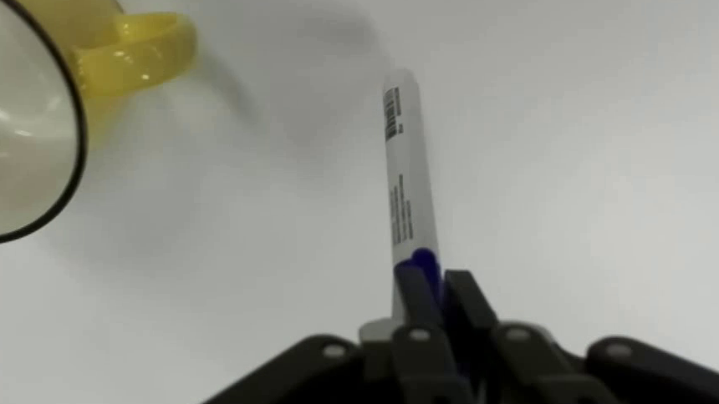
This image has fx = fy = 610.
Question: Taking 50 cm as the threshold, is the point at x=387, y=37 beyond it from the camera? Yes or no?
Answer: No.

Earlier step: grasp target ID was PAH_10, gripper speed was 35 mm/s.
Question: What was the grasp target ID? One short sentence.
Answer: The grasp target ID was PAH_10.

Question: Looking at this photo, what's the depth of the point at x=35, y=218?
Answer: 20.6 cm.

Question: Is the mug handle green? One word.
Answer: No

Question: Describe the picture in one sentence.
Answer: A black gripper is at a white marker with a blue part, lying on a white surface near a yellow mug.

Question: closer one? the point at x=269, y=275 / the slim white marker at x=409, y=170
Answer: The slim white marker at x=409, y=170.

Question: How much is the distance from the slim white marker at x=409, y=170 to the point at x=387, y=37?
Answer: 8.9 cm.

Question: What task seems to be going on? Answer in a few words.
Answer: Picking up a marker.

